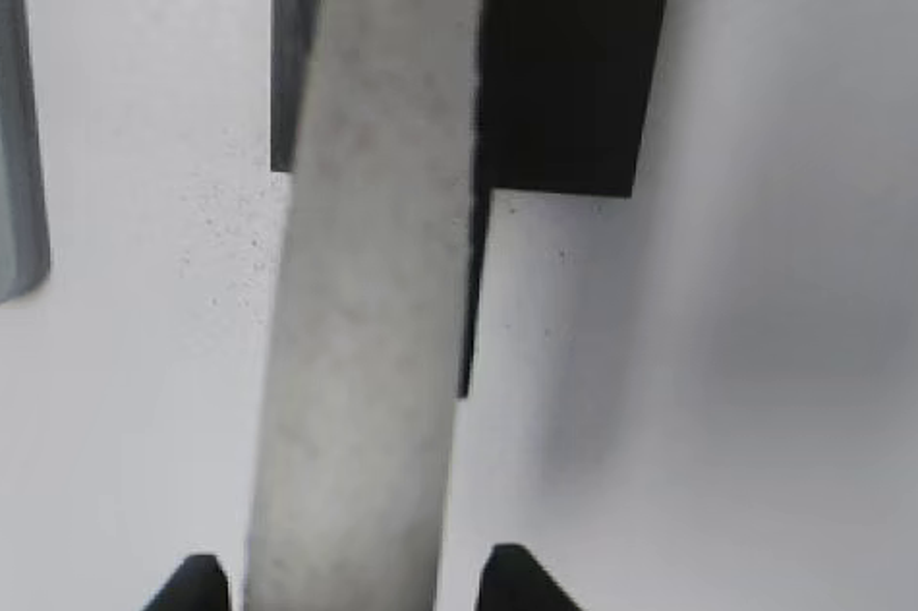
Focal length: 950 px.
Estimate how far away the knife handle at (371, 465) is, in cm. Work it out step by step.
True size ≈ 1.8 cm
Edges: (259, 453), (445, 474)
Apparent size = √((445 − 259)² + (474 − 453)²) = 187 px
Depth = focal length × true size / apparent size = 950 × 1.8 / 187 = 9.1 cm
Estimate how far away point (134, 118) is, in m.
0.208
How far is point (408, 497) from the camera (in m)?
0.087
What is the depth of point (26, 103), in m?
0.210
